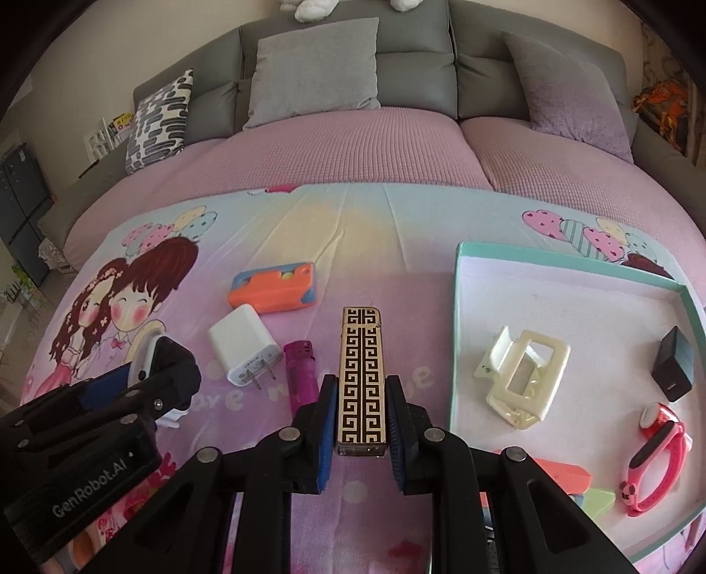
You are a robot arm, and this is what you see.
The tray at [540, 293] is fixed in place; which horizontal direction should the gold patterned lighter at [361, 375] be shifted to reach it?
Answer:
right
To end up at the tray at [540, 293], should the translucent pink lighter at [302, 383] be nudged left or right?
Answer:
right
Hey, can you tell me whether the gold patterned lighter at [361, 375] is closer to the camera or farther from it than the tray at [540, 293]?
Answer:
closer
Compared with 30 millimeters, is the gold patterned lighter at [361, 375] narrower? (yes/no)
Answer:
yes
